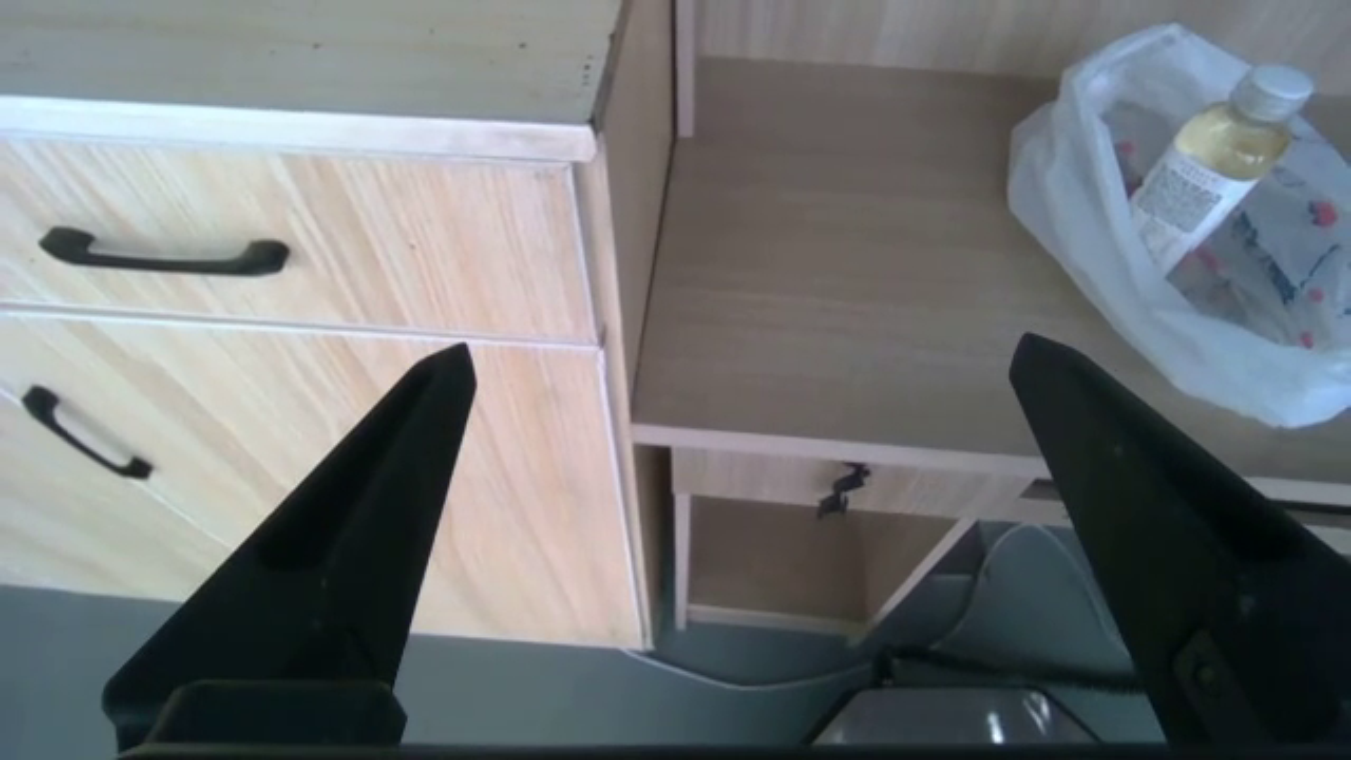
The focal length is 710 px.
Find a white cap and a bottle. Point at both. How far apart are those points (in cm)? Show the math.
White cap: at (1273, 91), depth ≈ 42.3 cm
Bottle: at (1231, 144), depth ≈ 45.0 cm
Offset in the image plane ≈ 2.3 cm
Depth offset = 45.0 - 42.3 = 2.7 cm
Total distance = sqrt(offset in the image plane^2 + depth offset^2) = sqrt(2.3^2 + 2.7^2) = 3.5 cm
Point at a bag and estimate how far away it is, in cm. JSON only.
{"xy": [1246, 334], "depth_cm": 40.6}
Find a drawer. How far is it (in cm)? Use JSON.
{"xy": [433, 245], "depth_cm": 33.2}
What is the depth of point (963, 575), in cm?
110.8
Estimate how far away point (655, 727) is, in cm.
100.6
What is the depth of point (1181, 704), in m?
0.087
